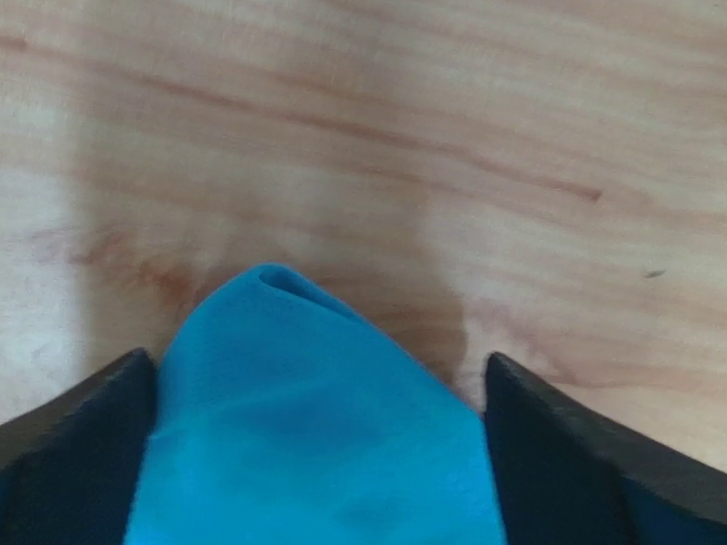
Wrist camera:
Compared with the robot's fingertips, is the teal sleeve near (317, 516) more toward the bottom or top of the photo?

bottom

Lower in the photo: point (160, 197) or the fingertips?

the fingertips

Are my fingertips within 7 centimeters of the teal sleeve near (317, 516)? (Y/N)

Y

